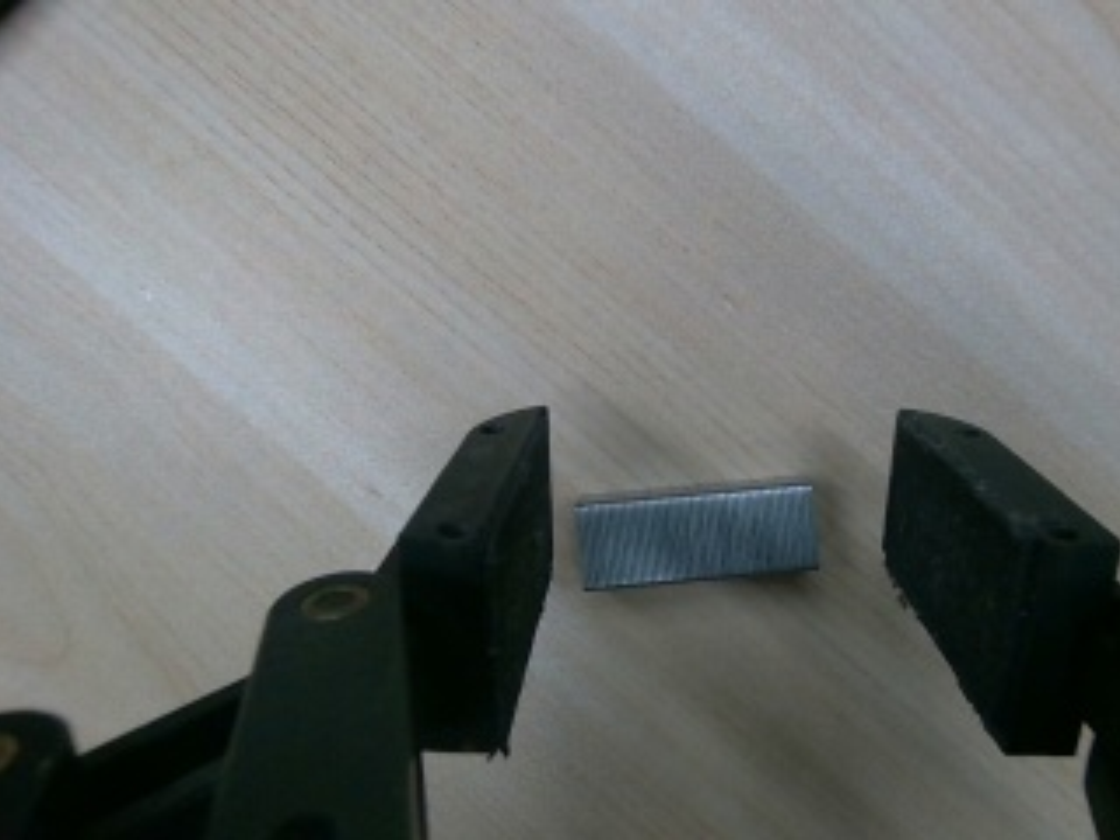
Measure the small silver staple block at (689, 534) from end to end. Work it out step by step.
Real size ≈ 3.3 cm
Opposite edges: (581, 544), (814, 523)
Apparent size = √((814 - 581)² + (544 - 523)²) = 234 px
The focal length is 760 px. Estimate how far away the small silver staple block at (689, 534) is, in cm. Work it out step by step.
Depth = focal length × real size / apparent size = 760 × 3.3 / 234 = 10.7 cm
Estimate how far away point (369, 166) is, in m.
0.117
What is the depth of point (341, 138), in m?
0.117
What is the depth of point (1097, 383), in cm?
11.7
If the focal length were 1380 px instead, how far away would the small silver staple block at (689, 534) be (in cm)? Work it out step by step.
Depth = focal length × real size / apparent size = 1380 × 3.3 / 234 = 19.5 cm
